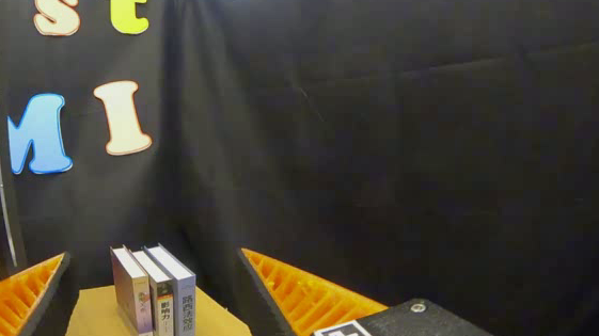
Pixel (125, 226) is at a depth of 107.0 cm.
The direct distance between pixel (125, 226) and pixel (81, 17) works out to 91.8 cm.
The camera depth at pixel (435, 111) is 77.3 cm.
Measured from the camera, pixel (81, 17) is 96.4 cm away.
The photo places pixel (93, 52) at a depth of 100.2 cm.
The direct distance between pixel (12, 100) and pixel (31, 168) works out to 27.0 cm.
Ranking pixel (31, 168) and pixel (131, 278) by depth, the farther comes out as pixel (31, 168).
